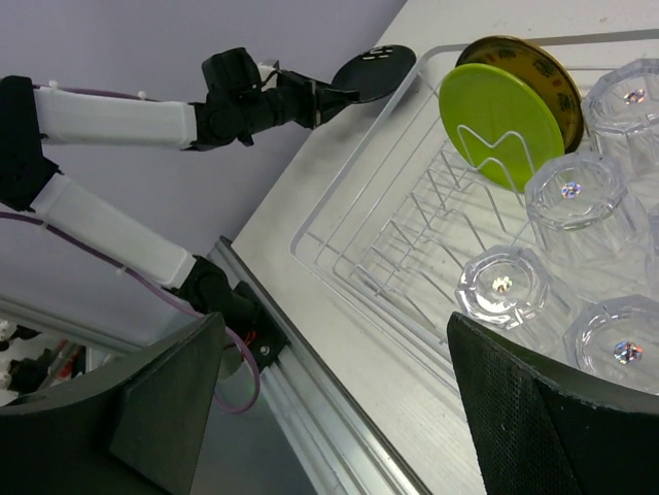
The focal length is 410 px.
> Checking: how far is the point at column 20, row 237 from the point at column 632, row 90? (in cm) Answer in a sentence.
They're about 87.2 centimetres apart.
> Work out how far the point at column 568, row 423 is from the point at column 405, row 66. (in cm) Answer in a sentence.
My estimate is 67.5 centimetres.
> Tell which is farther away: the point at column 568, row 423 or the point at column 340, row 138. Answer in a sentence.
The point at column 340, row 138 sits farther back.
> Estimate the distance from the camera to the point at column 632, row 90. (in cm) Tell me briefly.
Maybe 28.6 centimetres.
